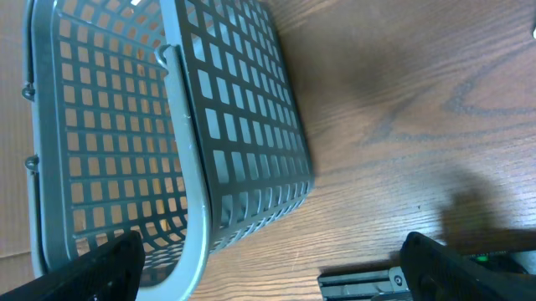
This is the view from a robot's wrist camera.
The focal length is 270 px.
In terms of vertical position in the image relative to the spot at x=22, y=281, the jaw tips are further up.
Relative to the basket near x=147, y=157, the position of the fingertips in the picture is lower.
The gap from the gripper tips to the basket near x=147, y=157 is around 0.34 m.
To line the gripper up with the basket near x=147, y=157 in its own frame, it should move 0.17 m left and 0.11 m down.
